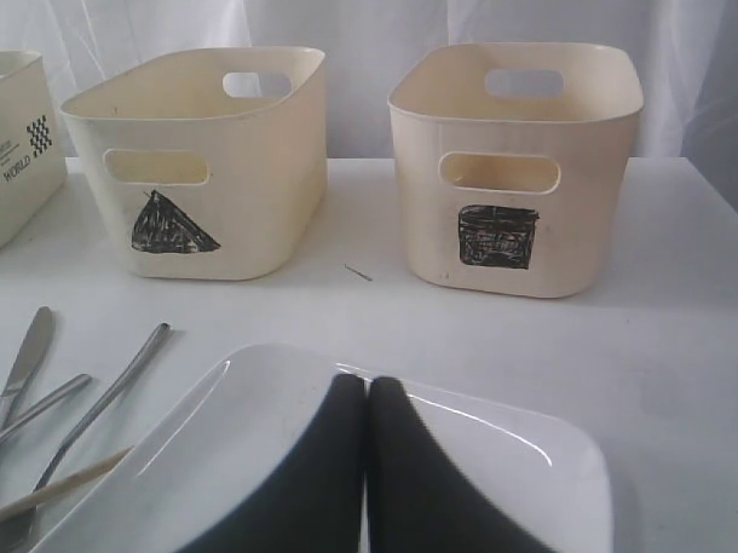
point x=463, y=56 vs point x=670, y=291, which is further away
Point x=463, y=56.

point x=402, y=483 vs point x=79, y=505, which is further away
Point x=79, y=505.

point x=615, y=12 vs point x=687, y=344, which is further away
Point x=615, y=12.

From this vantage point, how far off is point x=301, y=413? A rough figure will do.
Approximately 0.35 m.

how far is point x=79, y=505 from point x=301, y=413 in real life
A rough figure will do.
Approximately 0.12 m.

